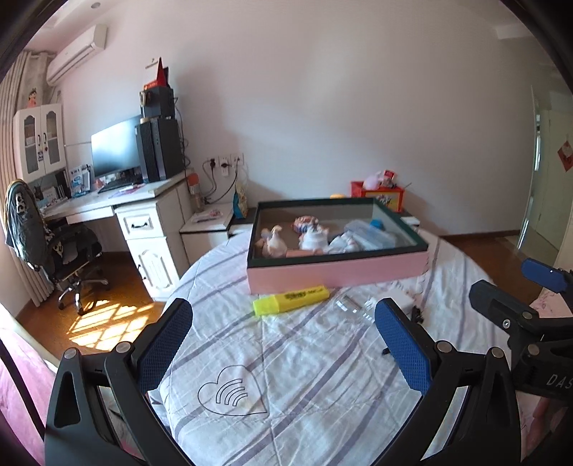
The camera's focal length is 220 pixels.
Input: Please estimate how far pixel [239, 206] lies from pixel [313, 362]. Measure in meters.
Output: 1.204 meters
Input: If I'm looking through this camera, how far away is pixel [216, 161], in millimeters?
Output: 1377 millimeters
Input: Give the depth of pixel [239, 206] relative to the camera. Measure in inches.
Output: 52.2 inches
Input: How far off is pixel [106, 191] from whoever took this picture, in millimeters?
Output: 1173 millimeters
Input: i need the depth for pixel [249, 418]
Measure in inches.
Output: 5.7 inches
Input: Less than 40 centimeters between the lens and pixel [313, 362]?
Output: yes
